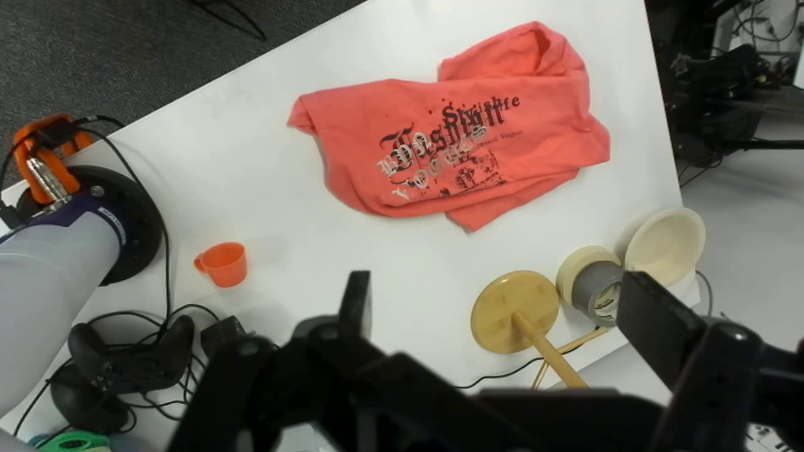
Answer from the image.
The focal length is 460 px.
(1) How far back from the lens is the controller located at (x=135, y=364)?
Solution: around 63.9 centimeters
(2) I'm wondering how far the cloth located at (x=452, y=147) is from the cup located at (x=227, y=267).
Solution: around 34.6 centimeters
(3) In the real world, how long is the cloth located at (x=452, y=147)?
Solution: around 39.9 centimeters
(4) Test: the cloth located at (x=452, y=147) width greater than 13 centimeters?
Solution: yes
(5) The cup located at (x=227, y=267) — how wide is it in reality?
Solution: around 5.6 centimeters
